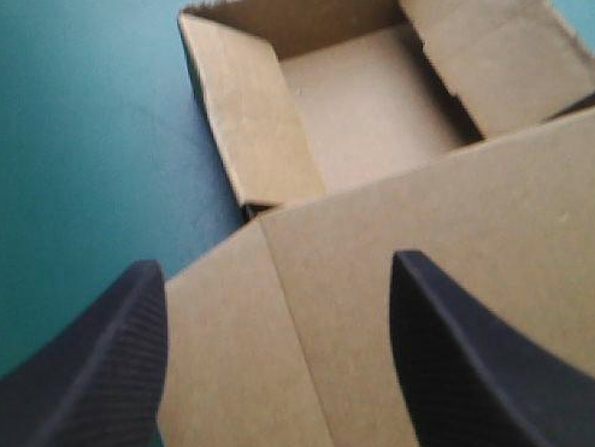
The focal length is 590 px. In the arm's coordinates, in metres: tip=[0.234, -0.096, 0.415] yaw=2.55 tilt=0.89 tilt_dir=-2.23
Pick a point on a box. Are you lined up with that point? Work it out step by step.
Box: pixel (395, 111)
Where the gripper would land if it went straight down: (239, 439)
Offset right in the image ≈ 0.141 m
Offset up in the image ≈ 0.262 m
Image right, in the arm's axes = (cos(yaw), sin(yaw)) = (cos(2.55), sin(2.55)) = (-0.830, 0.558)
Image up, in the arm's axes = (-sin(yaw), cos(yaw)) = (-0.558, -0.830)
Move = offset right × image right + offset up × image up = 0.141 × (-0.830, 0.558) + 0.262 × (-0.558, -0.830) = (-0.263, -0.139) m
Target = tip + move = (0.234, -0.096) + (-0.263, -0.139) = (-0.029, -0.235) m
Distance to move = √((-0.263)² + (-0.139)²) = 0.297 m
Lined up (within 0.02 m)? 0.297 ≥ 0.02, so no
